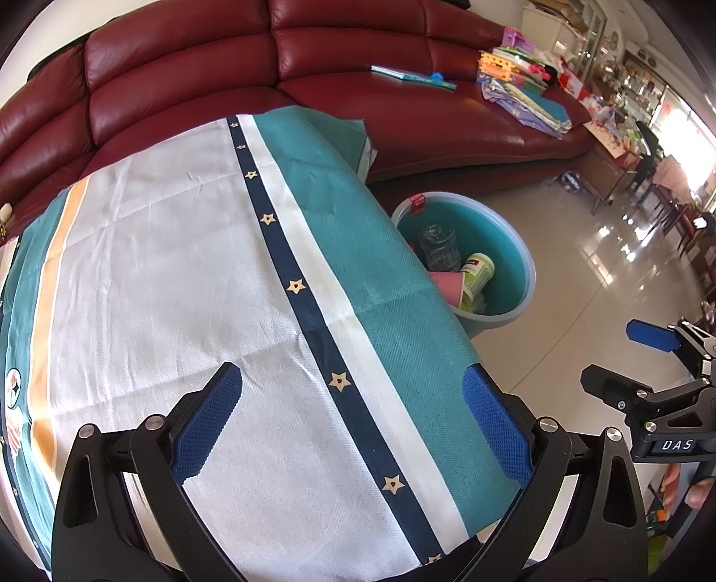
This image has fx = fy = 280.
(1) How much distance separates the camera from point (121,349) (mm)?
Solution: 186
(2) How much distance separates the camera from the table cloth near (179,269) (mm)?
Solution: 235
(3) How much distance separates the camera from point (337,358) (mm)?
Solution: 206
